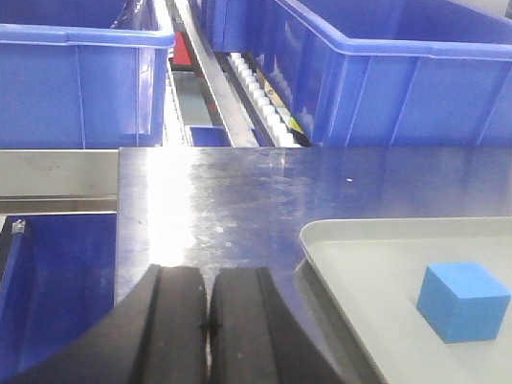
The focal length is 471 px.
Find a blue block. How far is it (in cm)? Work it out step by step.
Location: (463, 302)
Edges: (463, 263), (463, 341)
Apparent span = 341 − 263 = 78 px
True span ≈ 5.1 cm
Distance from the camera = focal length × true span / apparent span = 471 × 5.1 / 78 = 30.8 cm
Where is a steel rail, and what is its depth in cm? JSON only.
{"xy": [8, 179], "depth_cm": 60.5}
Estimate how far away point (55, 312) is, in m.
1.10
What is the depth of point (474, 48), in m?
0.58
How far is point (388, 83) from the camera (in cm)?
59.9
